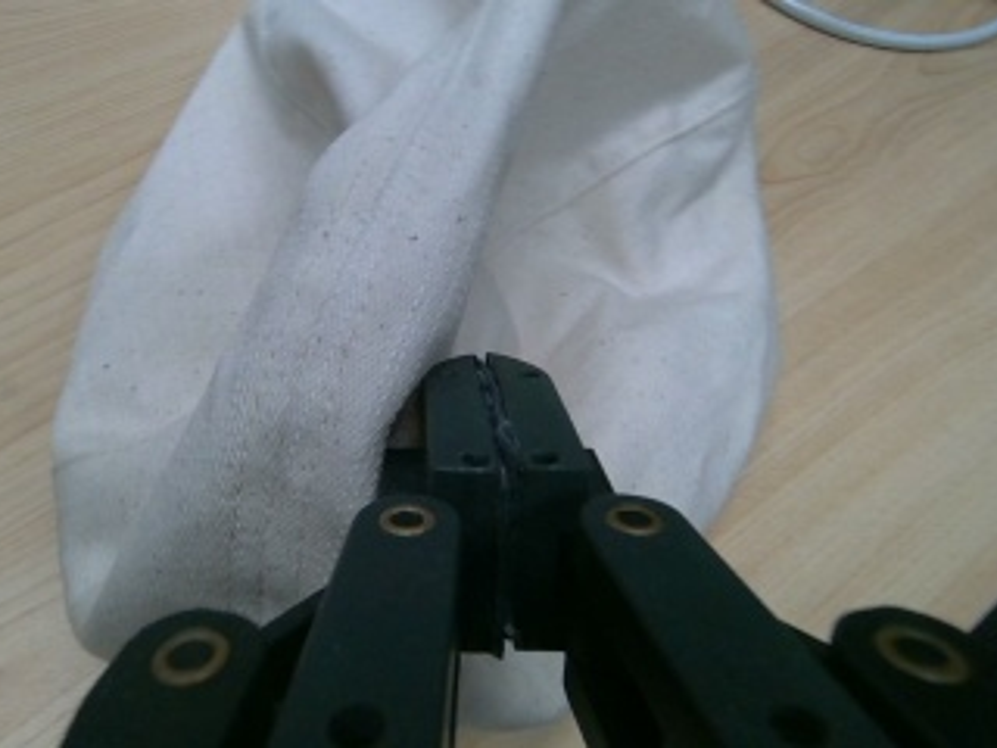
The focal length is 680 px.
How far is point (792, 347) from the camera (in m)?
0.203
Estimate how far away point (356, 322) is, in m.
0.100
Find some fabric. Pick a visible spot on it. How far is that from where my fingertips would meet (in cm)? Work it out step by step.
Where the fingertips would meet: at (473, 412), depth ~ 11.2 cm
Fabric: at (450, 179), depth ~ 11.0 cm
Forward = object depth - fingertip depth = 11.0 - 11.2 = -0.2 cm
Right of the fingertips ~ -0.4 cm
Down from the fingertips ~ -3.8 cm
Straight-line distance = sqrt(forward**2 + right**2 + down**2) = sqrt((-0.2)**2 + (-0.4)**2 + (-3.8)**2) = 3.8 cm
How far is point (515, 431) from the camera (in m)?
0.090
